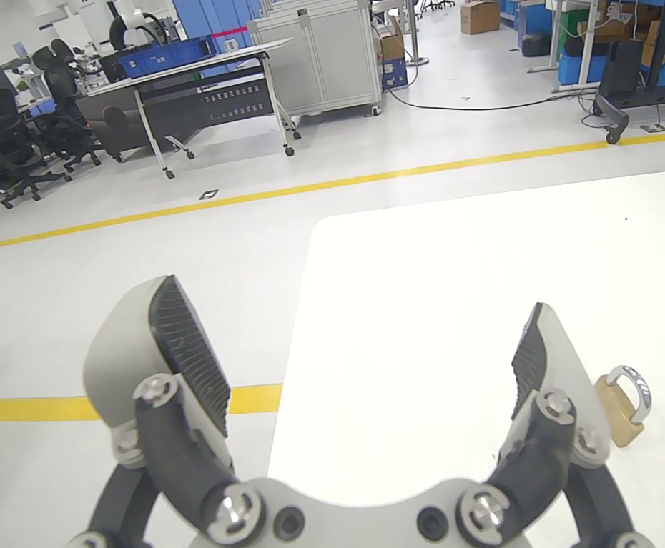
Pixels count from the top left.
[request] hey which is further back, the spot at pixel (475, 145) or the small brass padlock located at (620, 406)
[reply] the spot at pixel (475, 145)
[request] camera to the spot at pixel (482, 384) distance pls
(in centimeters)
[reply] about 28.5cm
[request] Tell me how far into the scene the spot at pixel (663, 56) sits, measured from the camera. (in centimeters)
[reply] about 196.6cm
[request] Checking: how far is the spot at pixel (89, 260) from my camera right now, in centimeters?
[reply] about 219.4cm
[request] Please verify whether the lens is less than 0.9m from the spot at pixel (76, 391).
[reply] nope
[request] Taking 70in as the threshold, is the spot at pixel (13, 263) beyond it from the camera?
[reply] yep
